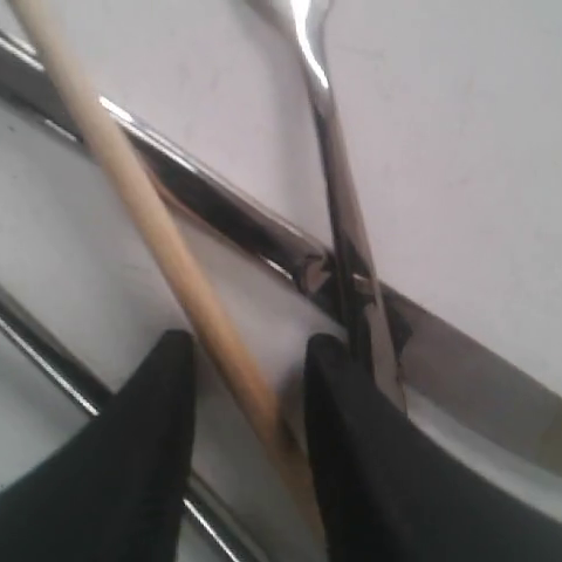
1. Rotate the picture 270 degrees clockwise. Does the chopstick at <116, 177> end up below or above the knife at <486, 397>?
Below
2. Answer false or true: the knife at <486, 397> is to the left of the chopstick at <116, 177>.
False
